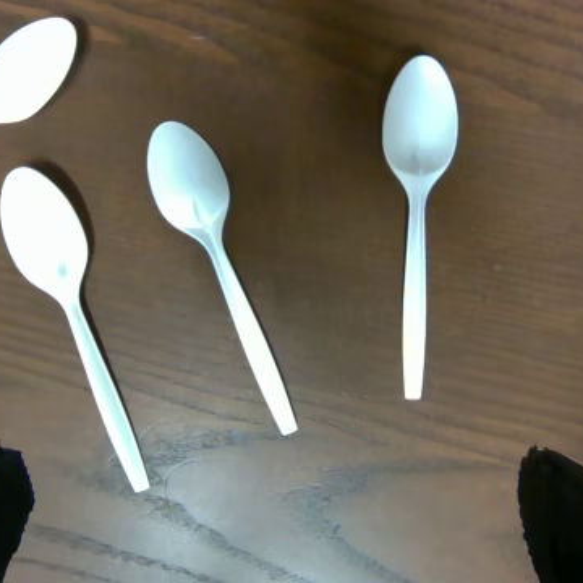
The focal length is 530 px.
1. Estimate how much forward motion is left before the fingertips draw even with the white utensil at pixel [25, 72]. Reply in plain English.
Projected onto the approach axis, the distance from the fingertips to the white utensil at pixel [25, 72] comes to 210 mm.
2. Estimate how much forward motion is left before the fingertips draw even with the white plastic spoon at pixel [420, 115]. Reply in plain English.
Projected onto the approach axis, the distance from the fingertips to the white plastic spoon at pixel [420, 115] comes to 200 mm.
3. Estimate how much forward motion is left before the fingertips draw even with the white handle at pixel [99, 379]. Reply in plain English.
Projected onto the approach axis, the distance from the fingertips to the white handle at pixel [99, 379] comes to 146 mm.
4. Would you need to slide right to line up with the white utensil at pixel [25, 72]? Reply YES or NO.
NO
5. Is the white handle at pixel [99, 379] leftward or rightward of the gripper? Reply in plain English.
The side of the gripper that the white handle at pixel [99, 379] is on is the left.
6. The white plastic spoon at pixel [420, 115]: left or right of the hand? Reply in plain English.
Relative to the end effector, the white plastic spoon at pixel [420, 115] falls on the right.
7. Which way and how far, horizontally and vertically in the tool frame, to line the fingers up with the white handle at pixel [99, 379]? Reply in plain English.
In gripper coordinates, pointing the fingers straight at the white handle at pixel [99, 379] calls for a shift of 84 mm to the left and 83 mm down.
